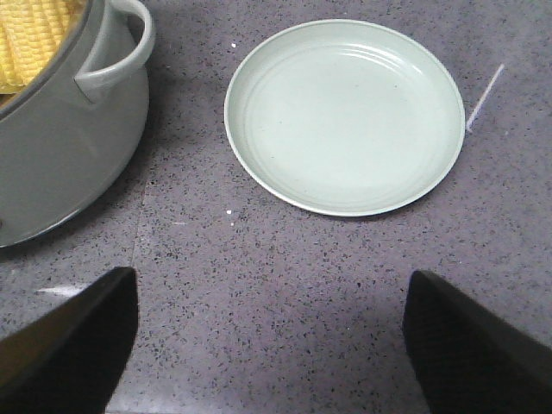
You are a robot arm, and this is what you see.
If the gripper moves 200 millimeters in the direction it points, is it still short of the white plate, or not?
Answer:
yes
How far must the arm move sideways so the gripper is aligned with the white plate, in mm? Positive means right.
Answer:
60
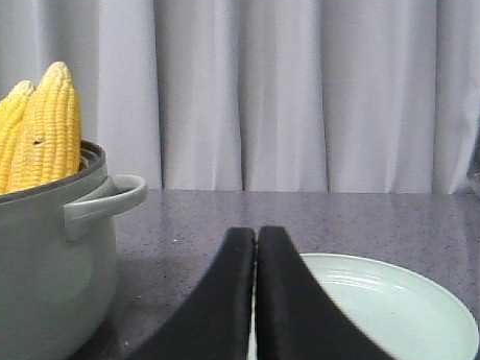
If the gripper moves 300 millimeters in the direction it points, is it still short of the pale green electric pot, or not?
Answer:
no
How far must the arm move sideways so the gripper is aligned with the white plate, in mm? Count right as positive.
Answer:
115
